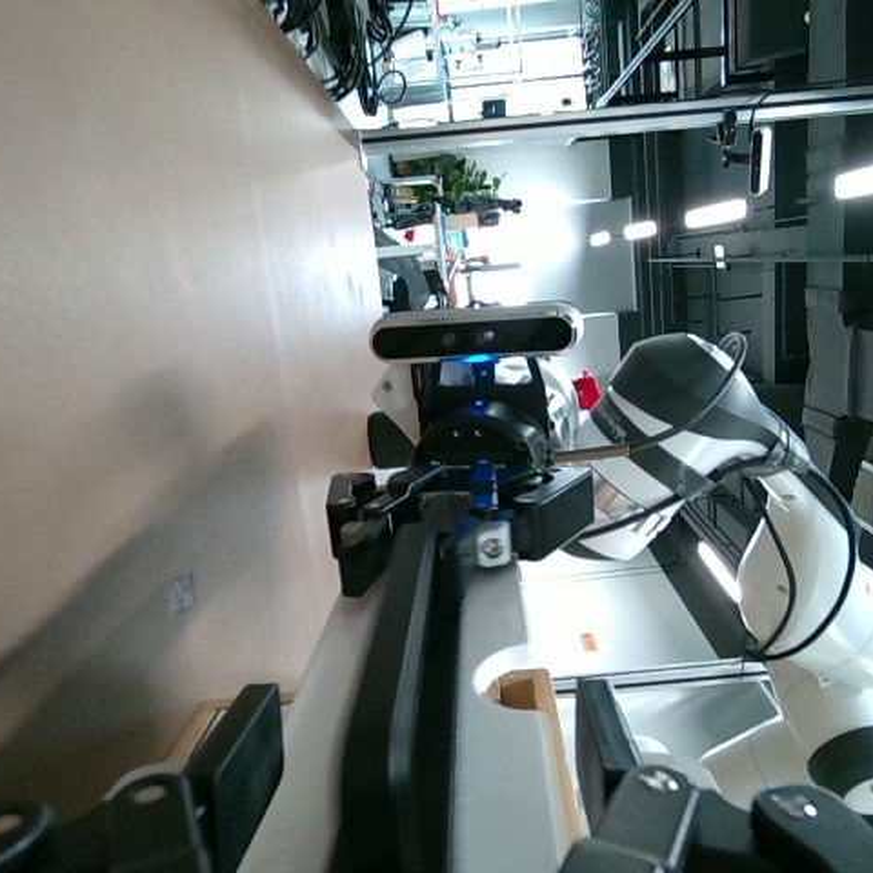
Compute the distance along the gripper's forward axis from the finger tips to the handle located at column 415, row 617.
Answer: 54 mm
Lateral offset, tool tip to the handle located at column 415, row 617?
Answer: 8 mm left
